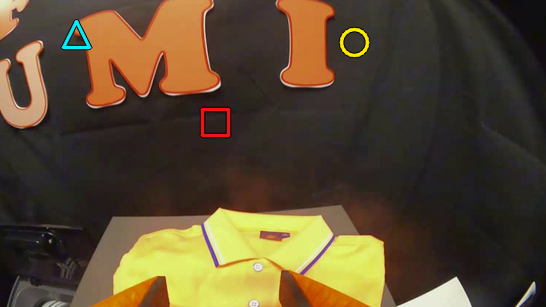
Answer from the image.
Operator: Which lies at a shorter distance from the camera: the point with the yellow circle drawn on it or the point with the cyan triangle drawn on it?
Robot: the point with the cyan triangle drawn on it
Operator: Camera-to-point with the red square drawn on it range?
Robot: 53.8 cm
